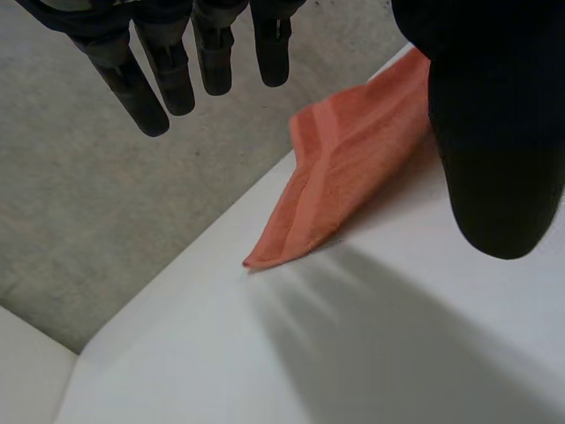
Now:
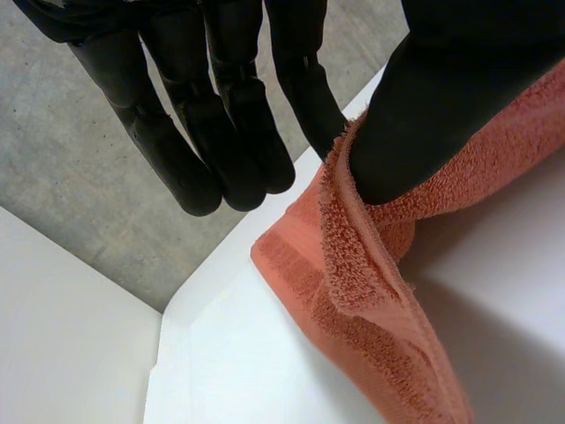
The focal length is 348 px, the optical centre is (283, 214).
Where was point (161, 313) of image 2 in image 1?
[77, 354]
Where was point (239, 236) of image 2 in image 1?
[167, 279]
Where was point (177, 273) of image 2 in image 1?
[101, 312]
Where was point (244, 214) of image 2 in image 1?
[177, 253]
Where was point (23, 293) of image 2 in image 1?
out of view
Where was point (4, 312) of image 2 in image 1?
out of view
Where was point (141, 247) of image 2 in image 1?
[61, 284]
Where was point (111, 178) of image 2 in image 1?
[32, 210]
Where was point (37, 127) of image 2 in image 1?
out of view
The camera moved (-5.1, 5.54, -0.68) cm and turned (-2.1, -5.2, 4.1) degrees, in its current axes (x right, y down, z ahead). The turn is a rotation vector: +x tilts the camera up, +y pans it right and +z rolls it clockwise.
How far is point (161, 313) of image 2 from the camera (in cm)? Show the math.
Same point in image 1: (77, 354)
Lens distortion: small
Without the rotation = (77, 354) rotated by (2.1, 5.2, -4.1) degrees = (129, 346)
Shift in y = 346 - 313 = 33 px
Pixels from centre = 346 - 214 = 132 px
Depth = (focal length × move down - pixels from centre × move ahead) / shift = (348 × 5.54 - 132 × (-0.68)) / 33 = (1927.92 - (-89.76)) / 33 = 2017.68 / 33 = 61.1 cm
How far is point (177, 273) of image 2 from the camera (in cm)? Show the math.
Same point in image 1: (101, 312)
Lens distortion: small
Without the rotation = (101, 312) rotated by (2.1, 5.2, -4.1) degrees = (148, 306)
Shift in y = 306 - 273 = 33 px
Pixels from centre = 306 - 214 = 92 px
Depth = (focal length × move down - pixels from centre × move ahead) / shift = (348 × 5.54 - 92 × (-0.68)) / 33 = (1927.92 - (-62.56)) / 33 = 1990.48 / 33 = 60.3 cm
